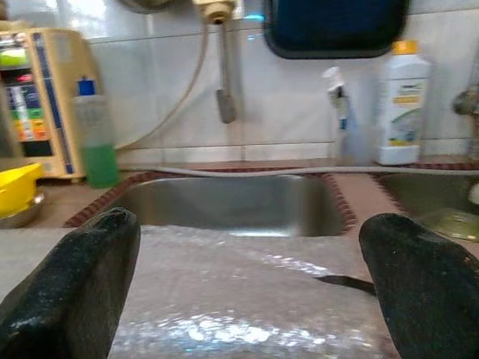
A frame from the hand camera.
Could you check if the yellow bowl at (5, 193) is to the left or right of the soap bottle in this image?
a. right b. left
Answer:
b.
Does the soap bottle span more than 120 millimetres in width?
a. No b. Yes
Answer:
a.
